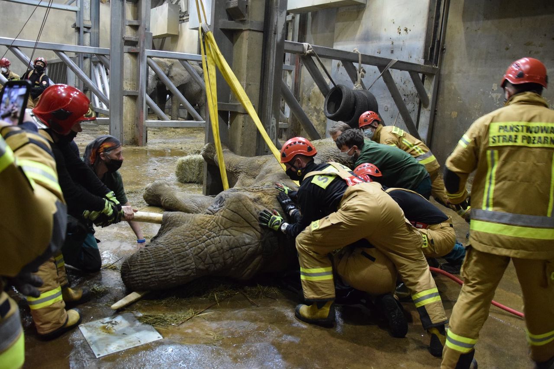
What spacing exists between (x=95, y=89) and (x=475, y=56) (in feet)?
29.5

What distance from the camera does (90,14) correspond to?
14656mm

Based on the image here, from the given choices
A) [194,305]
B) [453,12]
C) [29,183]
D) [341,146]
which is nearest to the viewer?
[29,183]

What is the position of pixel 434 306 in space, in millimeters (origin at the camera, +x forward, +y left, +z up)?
(3604, -1226, -951)

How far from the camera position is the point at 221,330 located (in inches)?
143

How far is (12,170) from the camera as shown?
1.28 m

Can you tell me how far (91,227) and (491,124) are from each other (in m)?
3.57

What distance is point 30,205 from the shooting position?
137 cm

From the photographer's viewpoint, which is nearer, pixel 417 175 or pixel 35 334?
pixel 35 334

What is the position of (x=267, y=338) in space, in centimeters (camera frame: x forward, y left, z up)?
(358, 7, -119)

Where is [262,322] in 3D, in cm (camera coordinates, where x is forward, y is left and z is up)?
(382, 12, -114)

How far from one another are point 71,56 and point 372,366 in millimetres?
19873

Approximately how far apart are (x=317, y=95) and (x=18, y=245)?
11.8 metres

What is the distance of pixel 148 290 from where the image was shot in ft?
13.0

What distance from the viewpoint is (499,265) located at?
2998 mm

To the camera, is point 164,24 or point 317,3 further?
point 164,24

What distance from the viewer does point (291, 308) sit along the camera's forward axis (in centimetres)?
414

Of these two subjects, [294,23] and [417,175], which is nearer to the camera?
[417,175]

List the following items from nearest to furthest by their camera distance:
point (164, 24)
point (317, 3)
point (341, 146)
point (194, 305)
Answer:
point (194, 305) < point (341, 146) < point (317, 3) < point (164, 24)

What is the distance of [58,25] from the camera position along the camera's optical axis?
20.8 m

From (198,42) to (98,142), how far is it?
16170mm

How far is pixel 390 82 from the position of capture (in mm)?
9508

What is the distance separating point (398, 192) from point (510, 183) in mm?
1697
